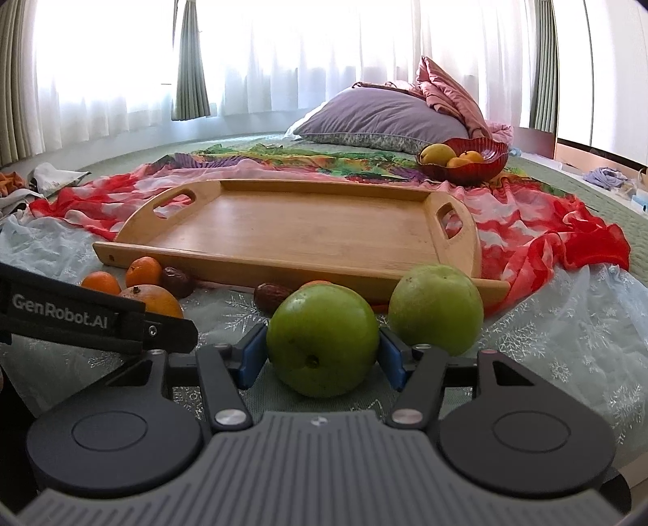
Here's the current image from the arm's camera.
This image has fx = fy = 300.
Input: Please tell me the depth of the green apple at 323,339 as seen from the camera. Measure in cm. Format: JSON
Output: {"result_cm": 11}
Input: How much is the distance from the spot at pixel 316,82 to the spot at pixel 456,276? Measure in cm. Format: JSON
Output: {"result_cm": 178}
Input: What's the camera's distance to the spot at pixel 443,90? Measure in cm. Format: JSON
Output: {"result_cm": 103}
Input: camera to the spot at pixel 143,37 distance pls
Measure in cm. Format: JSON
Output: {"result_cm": 120}
